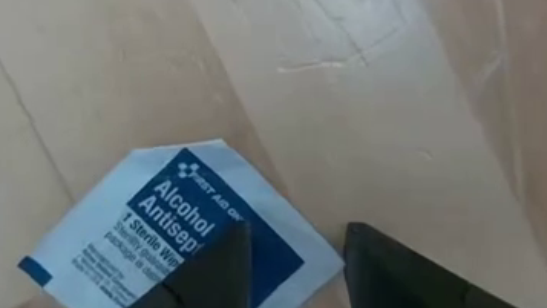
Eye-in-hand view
what depth is pixel (x=28, y=14) at
=> 82 mm.
What depth would a depth sensor at the camera report for pixel (x=146, y=8)?
=> 82 mm.
Please report the distance between the lens and pixel (x=504, y=135).
=> 81 mm.
How far into the scene is pixel (x=245, y=72), counting from the camera?
=> 84 mm.
Work out how far pixel (x=389, y=146) is from pixel (x=146, y=8).
=> 47 mm.
Tell me the distance between pixel (x=28, y=14) and pixel (x=245, y=72).
=> 38 mm.
How far does pixel (x=232, y=178) lie from the point of view of this shot?
=> 84 mm.
What is the depth value of pixel (x=160, y=298)?
=> 69 mm.
